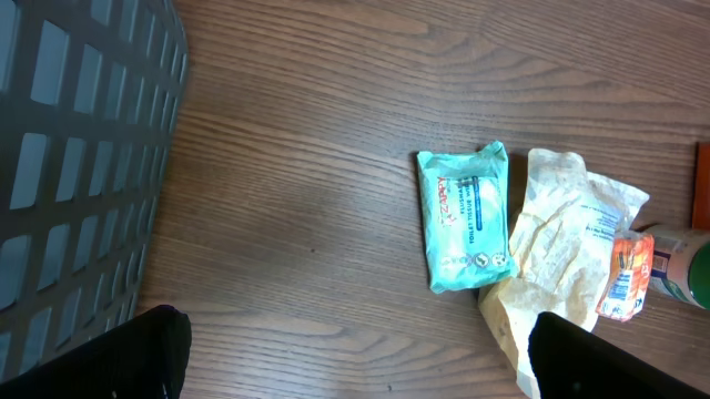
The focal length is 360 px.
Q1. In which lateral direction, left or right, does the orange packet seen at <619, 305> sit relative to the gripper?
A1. right

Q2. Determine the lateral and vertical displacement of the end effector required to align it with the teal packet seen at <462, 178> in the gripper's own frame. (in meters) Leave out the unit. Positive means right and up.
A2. 0.089, -0.046

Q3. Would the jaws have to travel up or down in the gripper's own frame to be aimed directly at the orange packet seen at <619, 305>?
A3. down

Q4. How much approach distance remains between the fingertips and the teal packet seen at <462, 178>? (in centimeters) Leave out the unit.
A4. 21.2

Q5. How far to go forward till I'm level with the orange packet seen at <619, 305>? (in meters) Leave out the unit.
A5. 0.170

